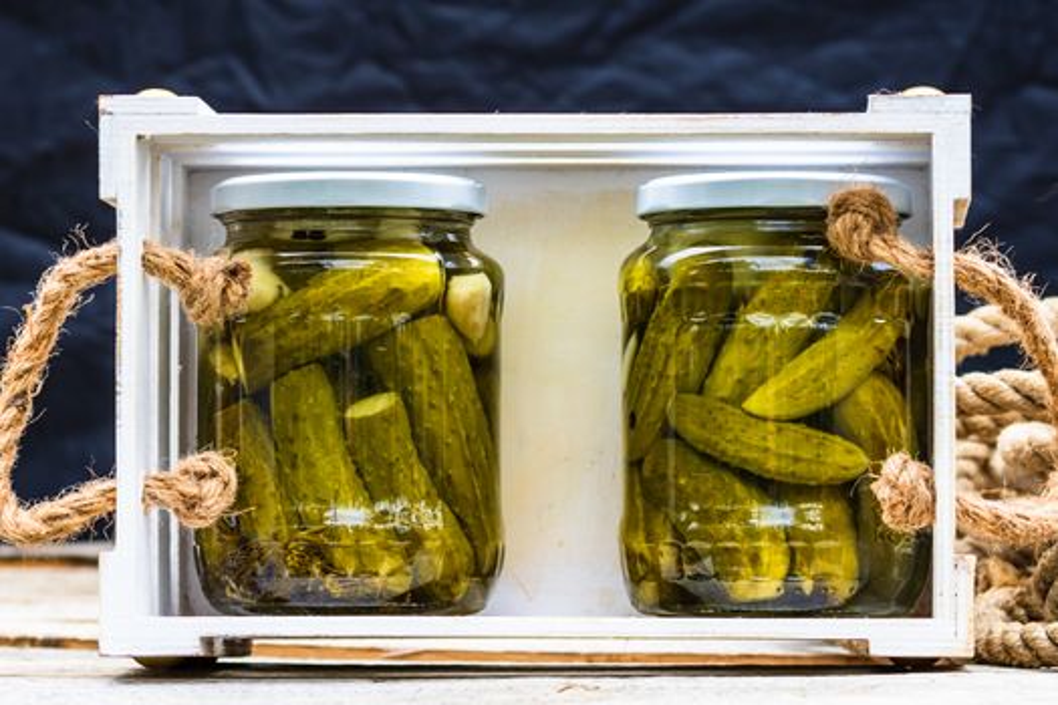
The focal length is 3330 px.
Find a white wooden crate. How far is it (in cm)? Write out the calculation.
Location: (541, 361)
Opposite edges: (117, 373), (952, 349)
Apparent size = sqrt((952 - 117)^2 + (373 - 349)^2) = 835 px
Physical size ≈ 26.6 cm
Distance from the camera = focal length * physical size / apparent size = 3330 * 26.6 / 835 = 106.1 cm
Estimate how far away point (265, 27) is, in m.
1.409
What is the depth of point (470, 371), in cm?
100.9
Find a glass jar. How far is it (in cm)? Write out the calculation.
Location: (766, 401)
Opposite edges: (750, 172), (778, 611)
Apparent size = sqrt((778 - 750)^2 + (611 - 172)^2) = 440 px
Physical size ≈ 13.1 cm
Distance from the camera = focal length * physical size / apparent size = 3330 * 13.1 / 440 = 99.1 cm
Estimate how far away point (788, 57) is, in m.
1.399
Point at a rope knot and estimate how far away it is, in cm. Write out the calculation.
Location: (200, 283)
Opposite edges: (144, 252), (244, 305)
Apparent size = sqrt((244 - 144)^2 + (305 - 252)^2) = 113 px
Physical size ≈ 3.4 cm
Distance from the camera = focal length * physical size / apparent size = 3330 * 3.4 / 113 = 100.2 cm
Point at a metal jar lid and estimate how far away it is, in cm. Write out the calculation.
Location: (349, 192)
Opposite edges: (212, 192), (484, 192)
Apparent size = 484 - 212 = 272 px
Physical size ≈ 8.1 cm
Distance from the camera = focal length * physical size / apparent size = 3330 * 8.1 / 272 = 99.2 cm
